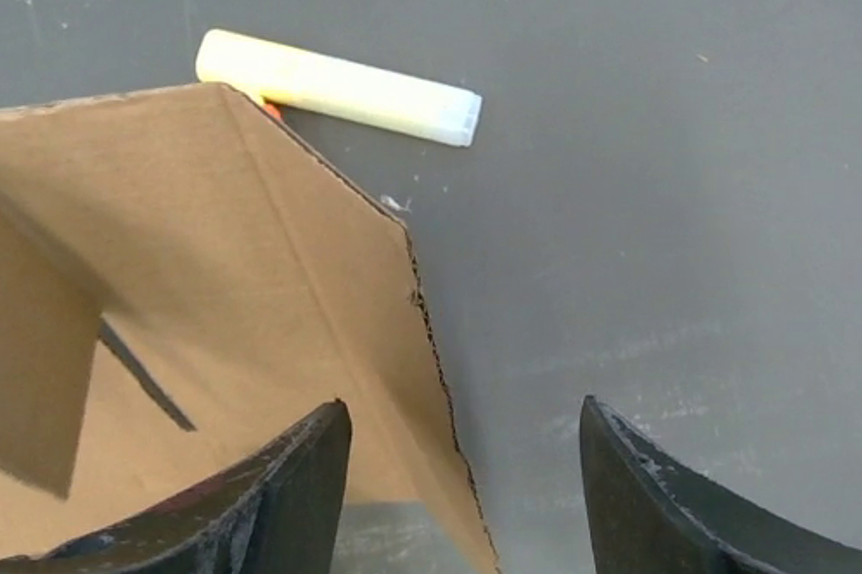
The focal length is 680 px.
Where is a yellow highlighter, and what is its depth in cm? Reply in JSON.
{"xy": [283, 75], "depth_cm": 27.4}
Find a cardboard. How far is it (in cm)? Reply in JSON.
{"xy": [172, 215], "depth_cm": 14.8}
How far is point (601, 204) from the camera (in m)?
0.28
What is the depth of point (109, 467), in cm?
24.1
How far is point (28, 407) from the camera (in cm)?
14.0
